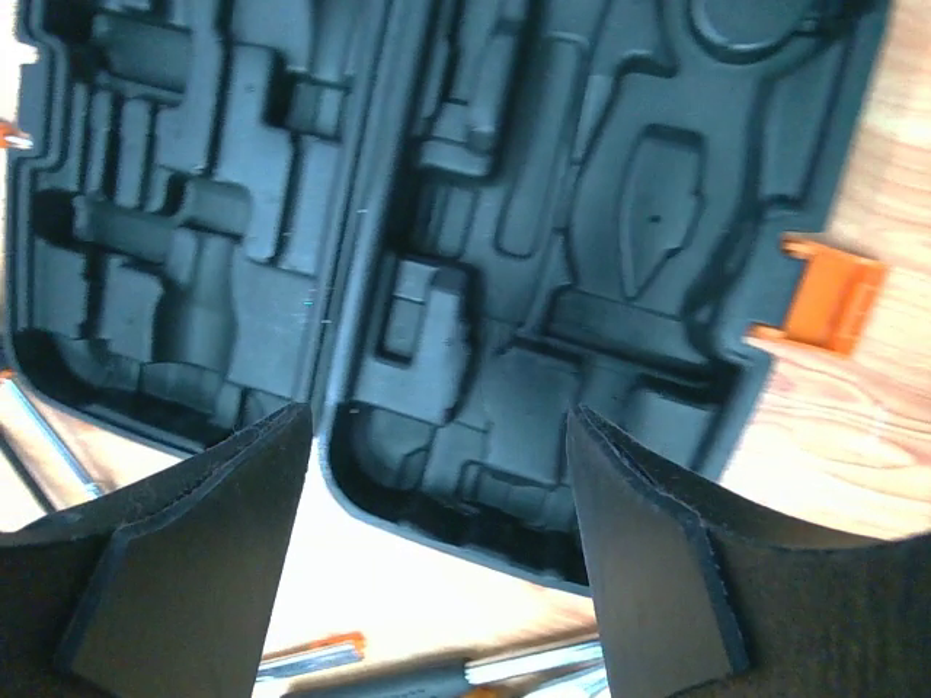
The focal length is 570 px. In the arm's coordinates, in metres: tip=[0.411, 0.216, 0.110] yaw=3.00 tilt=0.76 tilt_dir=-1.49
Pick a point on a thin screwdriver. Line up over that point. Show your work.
Thin screwdriver: at (480, 672)
Spot straight below the gripper: (481, 374)
Gap right in the picture ≈ -0.002 m
Gap up in the picture ≈ -0.140 m
Picture right, in the arm's axes = (cos(yaw), sin(yaw)) = (cos(3.00), sin(3.00)) = (-0.990, 0.141)
Picture up, in the arm's axes = (-sin(yaw), cos(yaw)) = (-0.141, -0.990)
Move = gap right × picture right + gap up × picture up = -0.002 × (-0.990, 0.141) + (-0.140) × (-0.141, -0.990) = (0.022, 0.138) m
Target = tip + move = (0.411, 0.216) + (0.022, 0.138) = (0.433, 0.354) m
Distance to move = √(0.022² + 0.138²) = 0.140 m
Lined up to begin with (within 0.02 m)? 0.140 ≥ 0.02, so no
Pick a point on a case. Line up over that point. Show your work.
Case: at (441, 221)
Spot straight below the gripper: (481, 374)
Gap right in the picture ≈ -0.018 m
Gap up in the picture ≈ 0.057 m
Picture right, in the arm's axes = (cos(yaw), sin(yaw)) = (cos(3.00), sin(3.00)) = (-0.990, 0.141)
Picture up, in the arm's axes = (-sin(yaw), cos(yaw)) = (-0.141, -0.990)
Move = gap right × picture right + gap up × picture up = -0.018 × (-0.990, 0.141) + 0.057 × (-0.141, -0.990) = (0.010, -0.059) m
Target = tip + move = (0.411, 0.216) + (0.010, -0.059) = (0.421, 0.157) m
Distance to move = √(0.010² + (-0.059)²) = 0.060 m
Lined up to begin with (within 0.02 m)? 0.060 ≥ 0.02, so no
